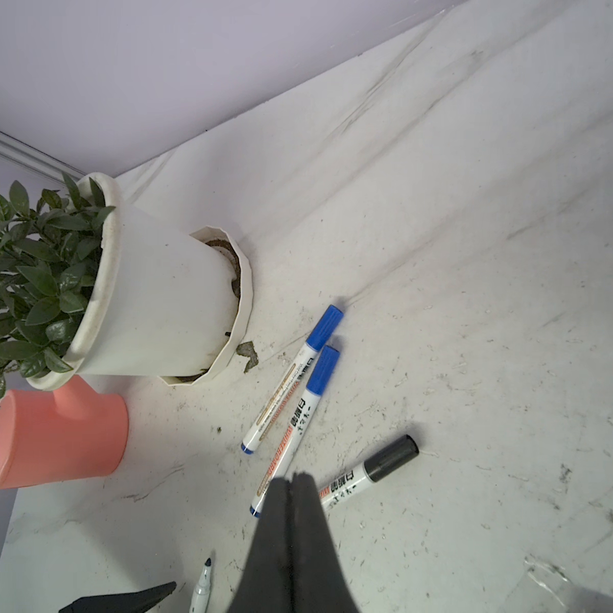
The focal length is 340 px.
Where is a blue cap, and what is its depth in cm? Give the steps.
Position in the image: (330, 320)
Edges: (312, 348), (337, 308)
Apparent size = √((337 - 312)² + (348 - 308)²) = 47 px
Physical size ≈ 3.5 cm
Distance = focal length × physical size / apparent size = 340 × 3.5 / 47 = 25.3 cm
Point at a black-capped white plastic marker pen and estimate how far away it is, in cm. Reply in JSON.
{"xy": [357, 479], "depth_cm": 22.3}
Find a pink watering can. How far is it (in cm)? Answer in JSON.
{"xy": [57, 435], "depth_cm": 36.7}
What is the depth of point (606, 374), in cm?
17.1
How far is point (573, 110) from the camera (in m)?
0.205
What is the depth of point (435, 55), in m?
0.271
